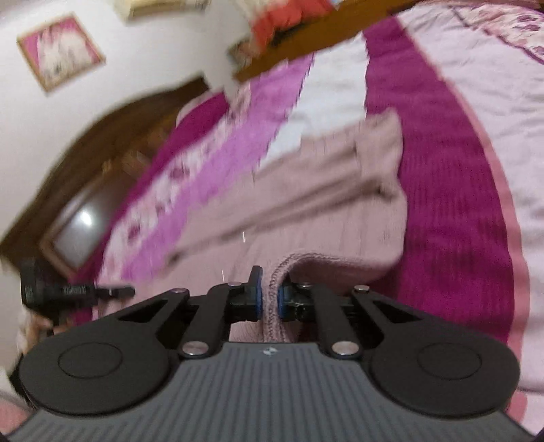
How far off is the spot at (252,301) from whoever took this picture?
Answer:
I'd estimate 9.1 cm.
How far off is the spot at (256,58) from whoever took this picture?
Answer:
I'd estimate 238.6 cm.
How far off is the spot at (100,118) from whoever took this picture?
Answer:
I'd estimate 132.8 cm.
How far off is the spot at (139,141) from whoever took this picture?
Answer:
I'd estimate 148.6 cm.
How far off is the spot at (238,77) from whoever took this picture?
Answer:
I'd estimate 254.9 cm.
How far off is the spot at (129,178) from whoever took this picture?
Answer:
I'd estimate 134.4 cm.
